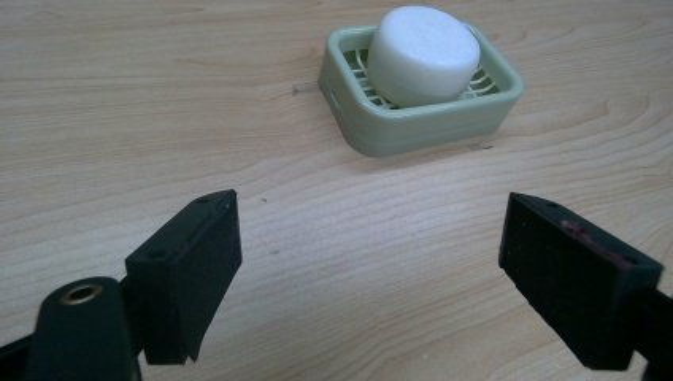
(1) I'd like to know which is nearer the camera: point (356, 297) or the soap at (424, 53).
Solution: point (356, 297)
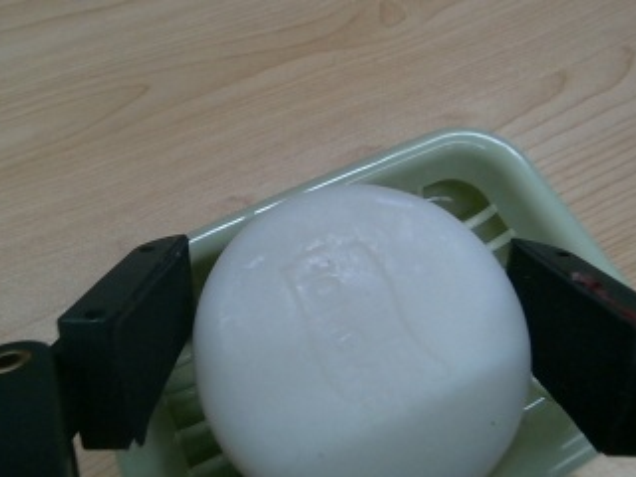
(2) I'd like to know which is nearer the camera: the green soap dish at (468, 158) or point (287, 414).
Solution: point (287, 414)
